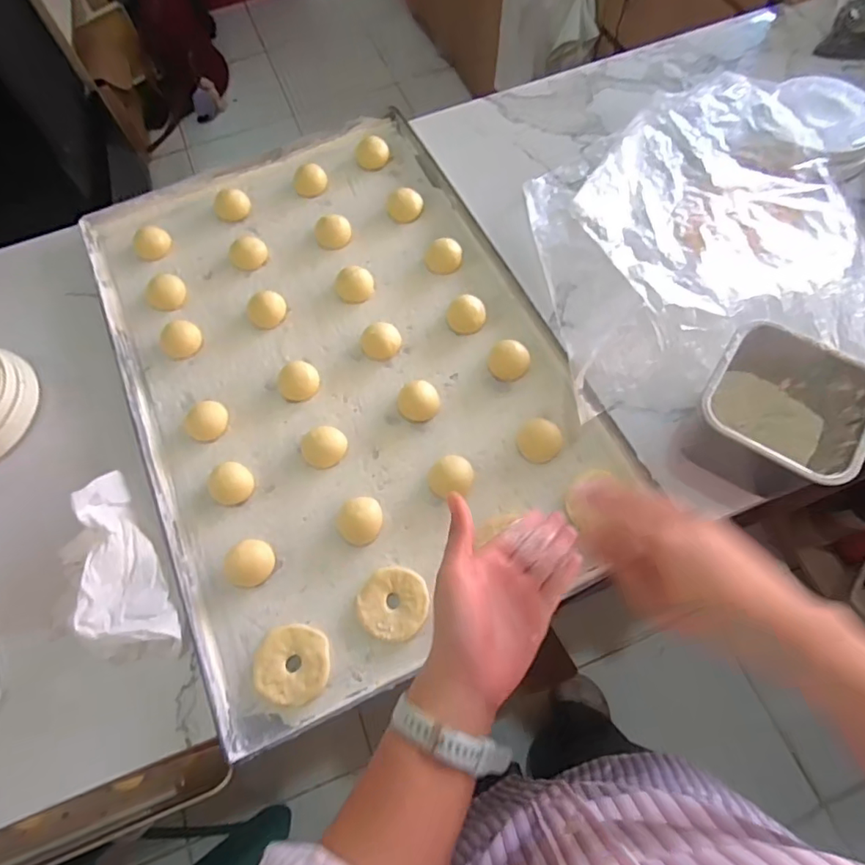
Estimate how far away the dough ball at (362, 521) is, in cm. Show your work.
Edges: (360, 496), (360, 547)
True size ≈ 4.5 cm
Size in pixels = 547 - 496 = 51 px
Focal length ≈ 530 px
Depth = focal length · true size / size in pixels = 530 · 4.5 / 51 = 46.8 cm
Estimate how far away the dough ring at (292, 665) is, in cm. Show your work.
Edges: (291, 623), (291, 707)
True size ≈ 6.8 cm
Size in pixels = 707 - 623 = 84 px
Depth = focal length · true size / size in pixels = 530 · 6.8 / 84 = 42.9 cm
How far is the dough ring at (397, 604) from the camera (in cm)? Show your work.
Edges: (393, 566), (393, 643)
True size ≈ 6.5 cm
Size in pixels = 643 - 566 = 77 px
Depth = focal length · true size / size in pixels = 530 · 6.5 / 77 = 44.7 cm
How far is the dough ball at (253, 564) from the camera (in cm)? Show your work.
Edges: (224, 564), (276, 564)
True size ≈ 4.5 cm
Size in pixels = 276 - 224 = 52 px
Depth = focal length · true size / size in pixels = 530 · 4.5 / 52 = 45.9 cm
